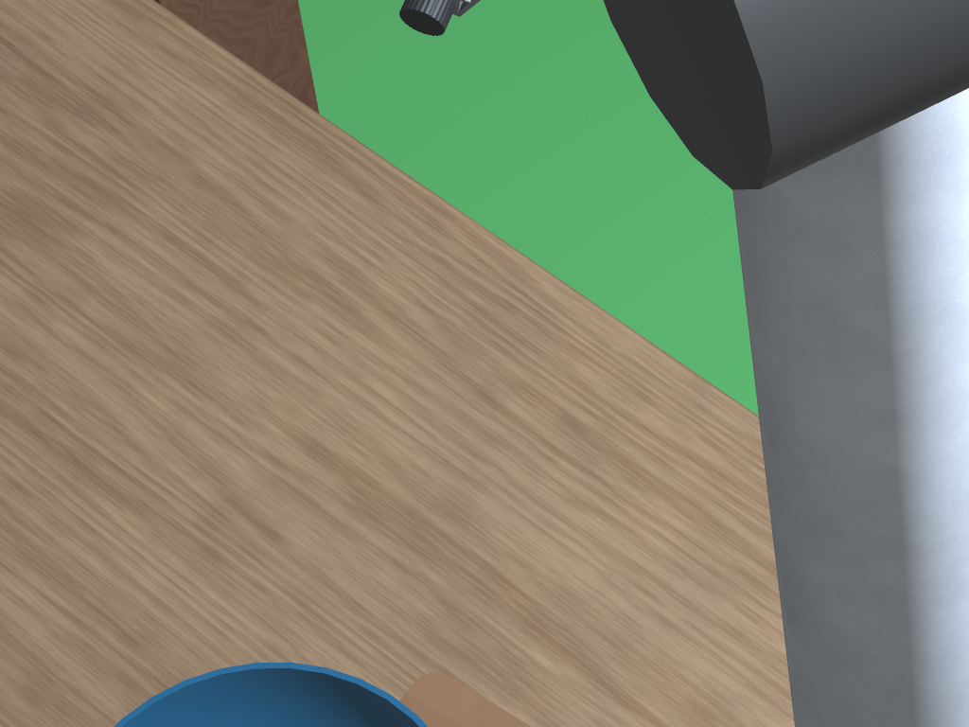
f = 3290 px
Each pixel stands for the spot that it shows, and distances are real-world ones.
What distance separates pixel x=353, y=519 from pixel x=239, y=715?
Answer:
~0.14 m
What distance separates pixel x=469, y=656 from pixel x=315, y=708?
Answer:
~0.10 m
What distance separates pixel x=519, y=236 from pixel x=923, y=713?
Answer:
~1.70 m
